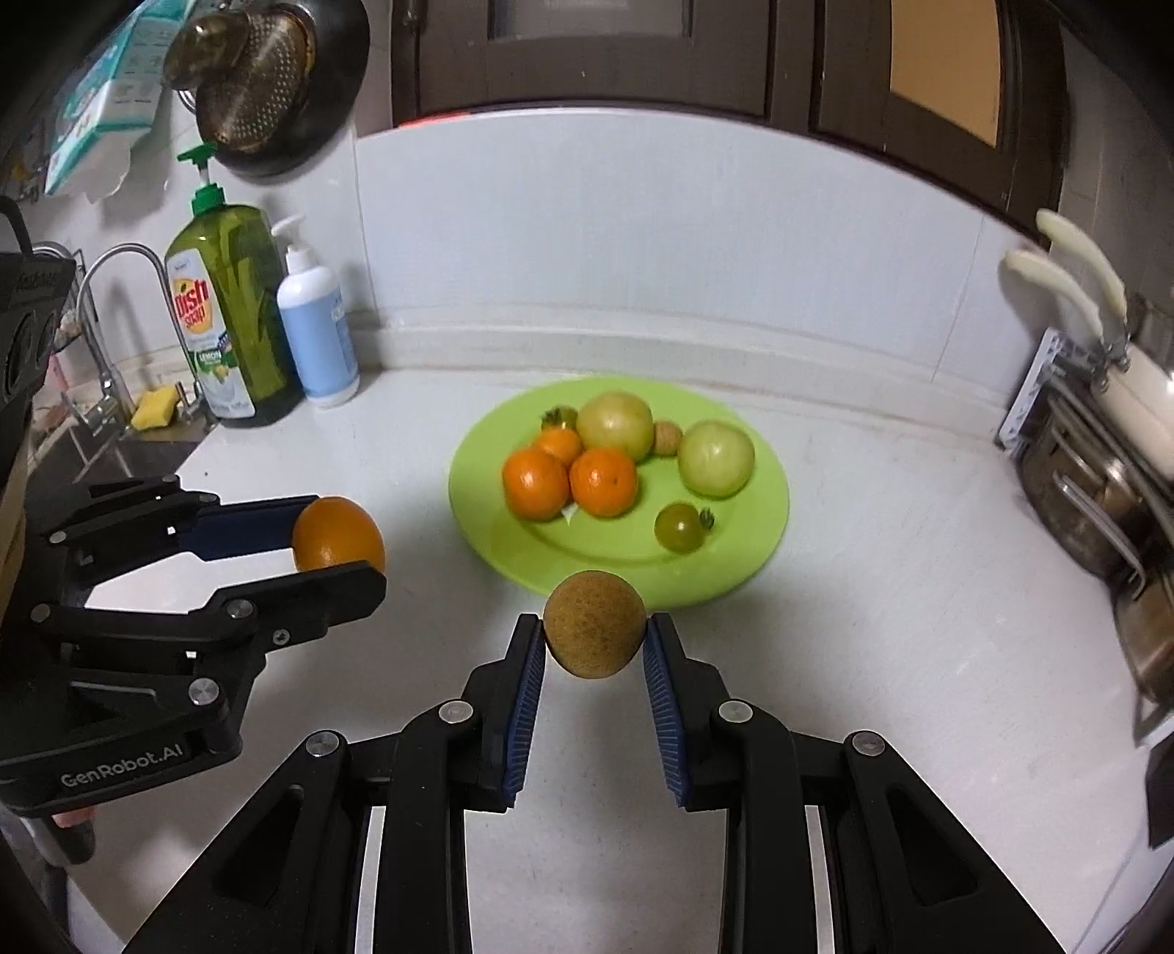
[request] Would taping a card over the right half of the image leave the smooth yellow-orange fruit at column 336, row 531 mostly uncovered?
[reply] yes
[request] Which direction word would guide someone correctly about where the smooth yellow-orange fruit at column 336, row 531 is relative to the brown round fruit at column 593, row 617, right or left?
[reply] left
